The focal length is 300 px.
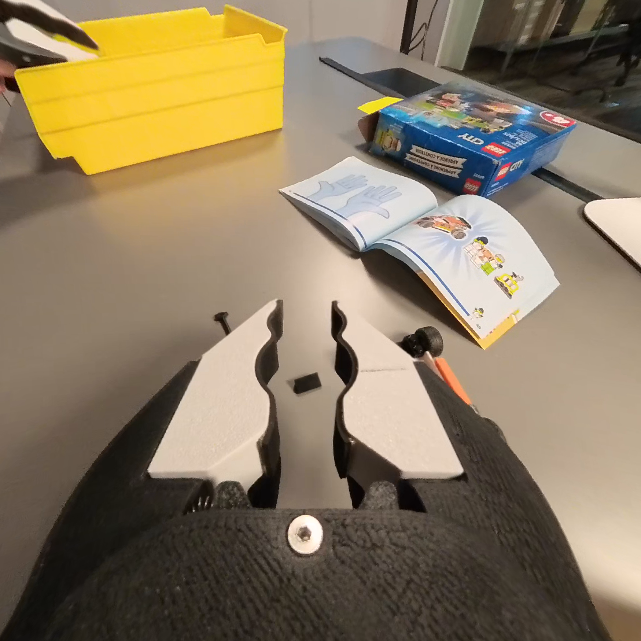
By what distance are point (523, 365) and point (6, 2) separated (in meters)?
0.532

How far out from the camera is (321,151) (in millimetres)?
393

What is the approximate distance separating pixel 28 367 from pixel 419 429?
0.258 m

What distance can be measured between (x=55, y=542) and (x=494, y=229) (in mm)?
293

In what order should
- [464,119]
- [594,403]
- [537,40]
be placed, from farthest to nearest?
[537,40] → [464,119] → [594,403]

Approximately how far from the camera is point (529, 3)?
263.0cm

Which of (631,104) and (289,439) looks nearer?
(289,439)

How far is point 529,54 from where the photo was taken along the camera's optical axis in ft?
10.134

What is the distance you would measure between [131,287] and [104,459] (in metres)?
0.218

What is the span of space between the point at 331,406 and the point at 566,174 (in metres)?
0.389

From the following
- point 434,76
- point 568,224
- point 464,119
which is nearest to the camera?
point 568,224

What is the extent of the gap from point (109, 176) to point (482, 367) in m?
0.448

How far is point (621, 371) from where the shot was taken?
0.199 m

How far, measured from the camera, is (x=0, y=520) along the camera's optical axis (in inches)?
5.54

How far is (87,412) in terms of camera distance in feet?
0.578

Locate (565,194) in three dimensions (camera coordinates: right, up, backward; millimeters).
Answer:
(257, 132, -328)

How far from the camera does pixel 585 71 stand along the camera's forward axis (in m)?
2.883

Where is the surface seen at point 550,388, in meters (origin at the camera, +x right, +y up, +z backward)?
(0.144, -0.044, -0.191)

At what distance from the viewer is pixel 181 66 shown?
326 mm

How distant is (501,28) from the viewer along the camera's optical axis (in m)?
2.810

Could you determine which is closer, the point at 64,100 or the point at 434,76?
the point at 64,100

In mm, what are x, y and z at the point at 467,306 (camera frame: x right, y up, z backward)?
(104, 9, -216)

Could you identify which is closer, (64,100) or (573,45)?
(64,100)
